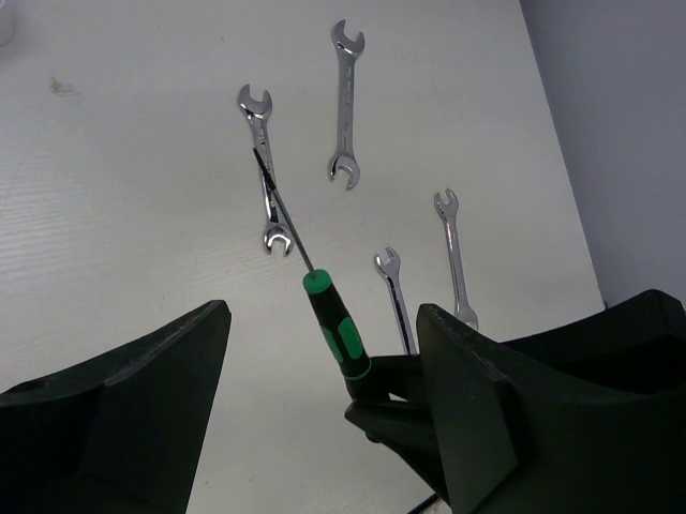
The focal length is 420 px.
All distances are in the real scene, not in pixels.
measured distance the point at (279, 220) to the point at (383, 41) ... 25 cm.
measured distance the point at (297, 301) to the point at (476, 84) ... 38 cm.
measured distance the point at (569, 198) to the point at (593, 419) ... 65 cm.
